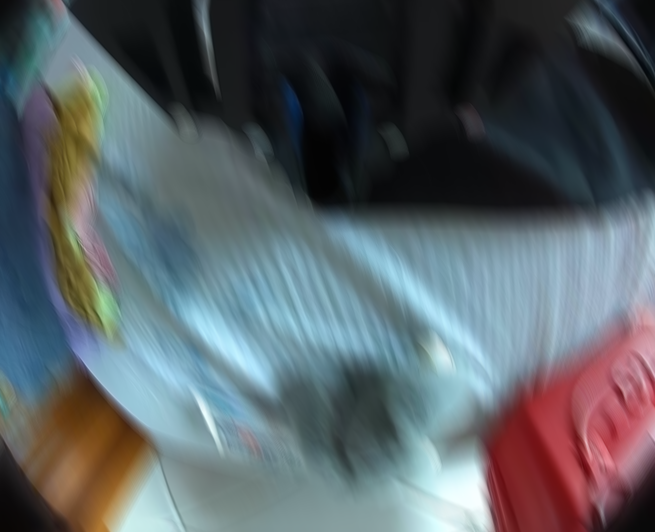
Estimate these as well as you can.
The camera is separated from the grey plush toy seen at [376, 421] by 13.4 cm.
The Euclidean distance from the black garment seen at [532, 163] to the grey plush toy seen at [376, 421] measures 19.2 cm.
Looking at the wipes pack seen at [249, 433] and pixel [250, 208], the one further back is the wipes pack seen at [249, 433].
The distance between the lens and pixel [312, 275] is 15.4 cm.
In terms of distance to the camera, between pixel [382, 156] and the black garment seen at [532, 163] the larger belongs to the black garment seen at [532, 163].
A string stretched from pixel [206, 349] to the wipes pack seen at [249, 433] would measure 9.9 cm.
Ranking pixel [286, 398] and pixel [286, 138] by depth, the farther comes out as pixel [286, 398].
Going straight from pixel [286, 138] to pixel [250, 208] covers 7.6 cm.
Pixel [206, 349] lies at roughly 17.8 cm from the camera.
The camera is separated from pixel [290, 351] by 17.2 cm.
